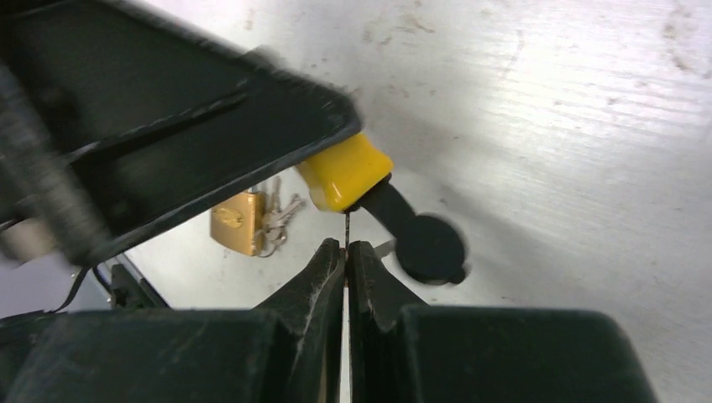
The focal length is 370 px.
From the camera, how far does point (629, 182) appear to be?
0.129 meters

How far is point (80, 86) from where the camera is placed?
0.089m

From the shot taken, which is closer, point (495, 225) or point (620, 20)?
point (620, 20)

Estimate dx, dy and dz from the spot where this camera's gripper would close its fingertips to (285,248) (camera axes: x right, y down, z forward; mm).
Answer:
(-44, 14, 104)

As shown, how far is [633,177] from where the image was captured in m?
0.128

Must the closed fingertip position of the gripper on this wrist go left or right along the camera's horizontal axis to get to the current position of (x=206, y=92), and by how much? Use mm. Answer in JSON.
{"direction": "left", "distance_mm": 37}

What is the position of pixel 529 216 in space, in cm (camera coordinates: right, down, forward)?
(7.3, 0.6, 15.1)

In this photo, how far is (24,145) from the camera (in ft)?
0.251

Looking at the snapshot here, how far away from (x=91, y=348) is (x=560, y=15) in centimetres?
16.8

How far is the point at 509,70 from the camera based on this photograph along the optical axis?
0.150m

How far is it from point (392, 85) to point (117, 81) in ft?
0.415

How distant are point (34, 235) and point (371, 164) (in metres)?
0.100

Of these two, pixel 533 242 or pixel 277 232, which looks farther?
pixel 277 232

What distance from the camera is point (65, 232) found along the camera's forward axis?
0.079 m

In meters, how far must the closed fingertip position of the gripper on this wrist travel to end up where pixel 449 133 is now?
0.072

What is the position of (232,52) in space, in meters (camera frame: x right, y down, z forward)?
(-0.034, -0.042, 0.103)

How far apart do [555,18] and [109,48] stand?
0.492 feet

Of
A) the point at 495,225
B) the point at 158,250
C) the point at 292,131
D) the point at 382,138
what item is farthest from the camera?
the point at 158,250

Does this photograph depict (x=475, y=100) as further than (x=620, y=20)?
Yes

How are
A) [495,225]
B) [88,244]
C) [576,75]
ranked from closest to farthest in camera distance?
[88,244], [576,75], [495,225]

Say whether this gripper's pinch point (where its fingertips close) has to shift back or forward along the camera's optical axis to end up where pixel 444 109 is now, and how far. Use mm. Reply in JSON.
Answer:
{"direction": "forward", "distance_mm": 20}

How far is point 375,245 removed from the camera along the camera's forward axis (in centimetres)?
20.3

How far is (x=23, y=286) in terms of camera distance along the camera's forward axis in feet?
1.760

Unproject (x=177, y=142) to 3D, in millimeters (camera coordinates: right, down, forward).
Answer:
(-47, -16, 98)

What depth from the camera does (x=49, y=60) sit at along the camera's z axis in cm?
8.7

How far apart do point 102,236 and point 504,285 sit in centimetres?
15.0

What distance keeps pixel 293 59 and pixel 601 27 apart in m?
0.164
